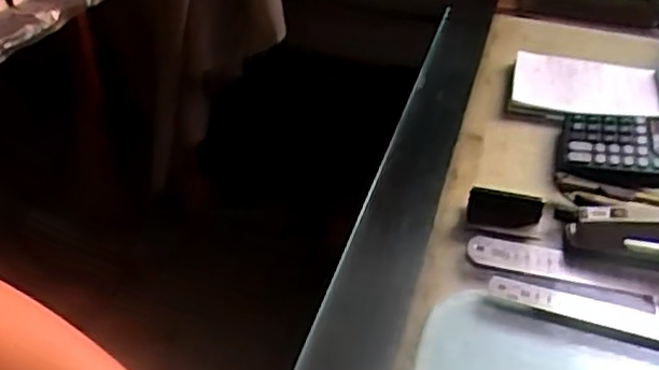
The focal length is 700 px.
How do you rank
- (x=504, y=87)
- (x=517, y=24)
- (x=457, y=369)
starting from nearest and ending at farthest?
(x=457, y=369) < (x=504, y=87) < (x=517, y=24)

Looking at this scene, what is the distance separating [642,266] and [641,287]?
28mm

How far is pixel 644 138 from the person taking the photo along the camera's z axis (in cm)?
84.9

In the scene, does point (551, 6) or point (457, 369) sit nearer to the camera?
point (457, 369)

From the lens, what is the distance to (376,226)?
0.711 meters

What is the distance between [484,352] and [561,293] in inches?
4.31

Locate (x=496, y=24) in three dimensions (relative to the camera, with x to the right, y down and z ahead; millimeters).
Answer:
(298, -287, 1240)

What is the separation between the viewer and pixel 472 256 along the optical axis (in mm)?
678

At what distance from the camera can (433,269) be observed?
667mm

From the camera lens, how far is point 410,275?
0.646 meters

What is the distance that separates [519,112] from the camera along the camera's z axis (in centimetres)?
93.2

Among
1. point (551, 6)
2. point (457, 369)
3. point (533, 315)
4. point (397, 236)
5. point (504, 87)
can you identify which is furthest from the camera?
point (551, 6)

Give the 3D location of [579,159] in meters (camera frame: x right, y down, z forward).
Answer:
(0.296, -0.030, 0.822)

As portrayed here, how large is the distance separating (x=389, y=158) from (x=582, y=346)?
13.35 inches

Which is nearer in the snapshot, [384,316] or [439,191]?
[384,316]

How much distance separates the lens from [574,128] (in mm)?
881

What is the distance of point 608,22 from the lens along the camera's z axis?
4.417ft

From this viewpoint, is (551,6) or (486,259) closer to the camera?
(486,259)

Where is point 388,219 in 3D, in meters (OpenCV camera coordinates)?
(0.061, 0.036, 0.719)

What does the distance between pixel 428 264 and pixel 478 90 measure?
39.0 cm

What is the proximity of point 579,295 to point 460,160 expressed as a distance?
0.782 ft

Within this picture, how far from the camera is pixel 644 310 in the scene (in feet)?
2.078

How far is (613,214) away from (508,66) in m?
0.460
